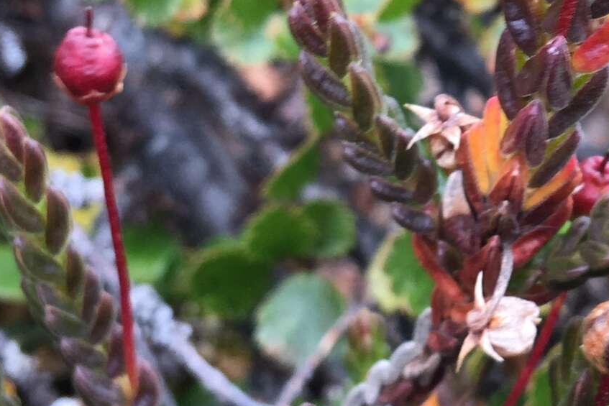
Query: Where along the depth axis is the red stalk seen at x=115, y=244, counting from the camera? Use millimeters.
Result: 86
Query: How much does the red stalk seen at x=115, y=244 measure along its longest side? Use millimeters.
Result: 16
